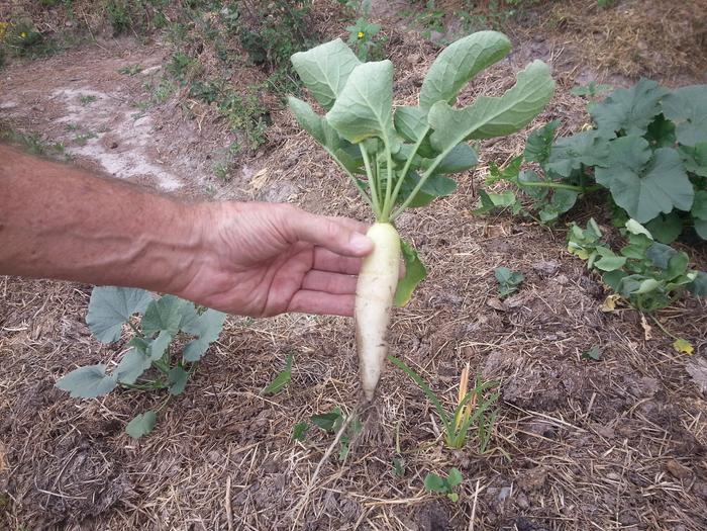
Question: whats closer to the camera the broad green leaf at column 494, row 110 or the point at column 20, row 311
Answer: The broad green leaf at column 494, row 110

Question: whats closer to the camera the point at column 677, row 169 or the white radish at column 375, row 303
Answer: The white radish at column 375, row 303

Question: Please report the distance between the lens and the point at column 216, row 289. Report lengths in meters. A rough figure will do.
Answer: 0.59 meters

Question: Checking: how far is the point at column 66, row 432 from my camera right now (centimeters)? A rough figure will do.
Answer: 63 centimeters

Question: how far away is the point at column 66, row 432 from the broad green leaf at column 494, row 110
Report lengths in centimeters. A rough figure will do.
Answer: 48 centimeters

